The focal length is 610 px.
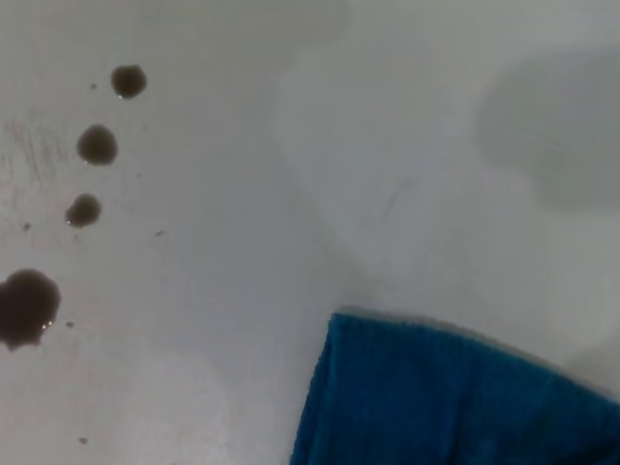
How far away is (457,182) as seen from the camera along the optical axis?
0.210m

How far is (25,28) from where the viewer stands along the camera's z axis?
0.740 ft

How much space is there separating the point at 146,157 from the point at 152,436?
95 millimetres

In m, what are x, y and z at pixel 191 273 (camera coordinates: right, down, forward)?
(-0.041, 0.014, 0.210)

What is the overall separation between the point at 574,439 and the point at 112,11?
215 millimetres

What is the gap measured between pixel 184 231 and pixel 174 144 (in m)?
0.032

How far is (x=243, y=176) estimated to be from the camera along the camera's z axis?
0.703ft

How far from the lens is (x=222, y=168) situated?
215mm

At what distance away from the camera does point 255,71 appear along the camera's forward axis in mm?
219

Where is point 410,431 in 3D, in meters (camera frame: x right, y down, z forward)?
(0.032, 0.064, 0.197)

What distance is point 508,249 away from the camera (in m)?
0.206

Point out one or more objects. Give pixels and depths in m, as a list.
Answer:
- blotch (19, 307): 0.212 m
- rag (436, 407): 0.197 m
- droplets (98, 145): 0.218 m

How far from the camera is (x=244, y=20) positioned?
8.72 inches

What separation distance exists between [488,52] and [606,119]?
4.6 centimetres

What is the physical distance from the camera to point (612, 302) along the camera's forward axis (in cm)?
20.2
